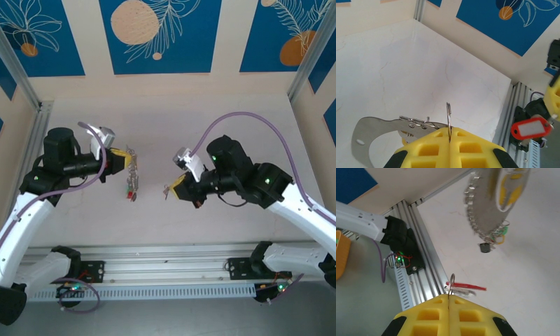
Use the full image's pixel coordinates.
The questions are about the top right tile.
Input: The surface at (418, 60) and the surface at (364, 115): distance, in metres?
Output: roughly 0.318 m
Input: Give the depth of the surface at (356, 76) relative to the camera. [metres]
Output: roughly 0.451 m
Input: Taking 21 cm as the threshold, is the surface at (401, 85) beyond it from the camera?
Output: yes
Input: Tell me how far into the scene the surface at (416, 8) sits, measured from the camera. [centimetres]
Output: roughly 82.9 cm
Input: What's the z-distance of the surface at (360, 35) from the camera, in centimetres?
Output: roughly 59.2 cm
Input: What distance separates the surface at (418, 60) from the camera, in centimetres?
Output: roughly 61.2 cm
